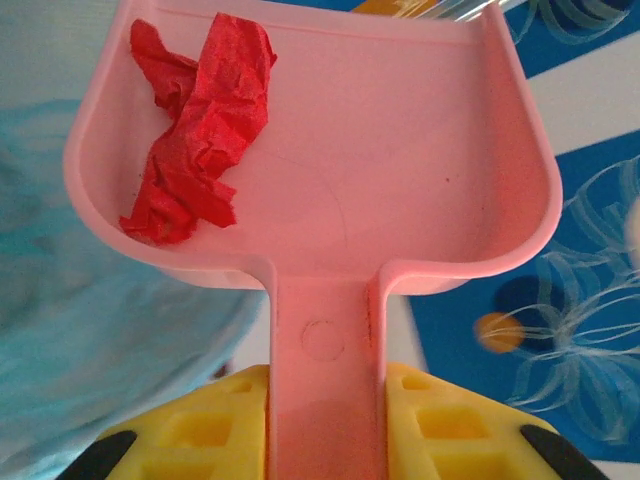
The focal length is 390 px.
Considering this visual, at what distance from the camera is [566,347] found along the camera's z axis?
0.543 metres

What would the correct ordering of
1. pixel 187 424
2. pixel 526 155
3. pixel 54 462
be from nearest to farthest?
pixel 187 424, pixel 54 462, pixel 526 155

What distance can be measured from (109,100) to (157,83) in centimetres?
2.1

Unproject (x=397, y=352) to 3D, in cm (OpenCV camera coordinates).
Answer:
(13.4, 19.7, 68.6)

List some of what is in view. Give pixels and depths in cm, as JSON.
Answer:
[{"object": "pink dustpan", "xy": [400, 150], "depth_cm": 14.8}]

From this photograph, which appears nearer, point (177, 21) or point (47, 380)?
point (47, 380)

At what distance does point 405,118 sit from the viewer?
15.2 centimetres

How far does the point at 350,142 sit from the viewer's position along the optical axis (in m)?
0.148

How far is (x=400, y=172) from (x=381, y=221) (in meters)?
0.021

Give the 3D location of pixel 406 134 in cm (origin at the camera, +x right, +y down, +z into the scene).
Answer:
(3.3, -4.0, 15.0)

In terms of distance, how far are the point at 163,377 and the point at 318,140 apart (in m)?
0.104

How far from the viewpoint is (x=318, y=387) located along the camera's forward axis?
81mm

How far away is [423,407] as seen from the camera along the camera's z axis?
7.2 centimetres

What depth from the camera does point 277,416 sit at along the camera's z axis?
78 millimetres

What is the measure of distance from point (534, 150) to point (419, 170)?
3.9 centimetres

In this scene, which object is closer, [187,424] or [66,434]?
[187,424]

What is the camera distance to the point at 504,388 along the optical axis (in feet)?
1.949

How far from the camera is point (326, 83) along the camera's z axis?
0.506ft
